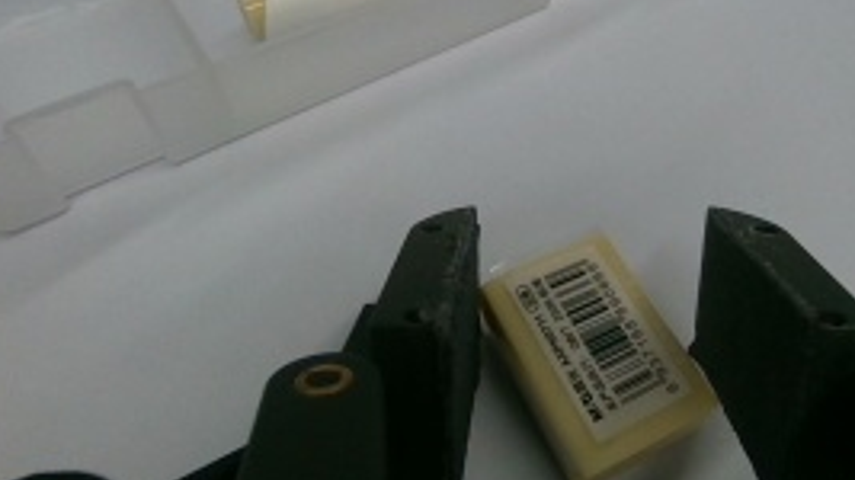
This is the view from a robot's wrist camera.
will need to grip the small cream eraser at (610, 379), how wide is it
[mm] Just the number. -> 24
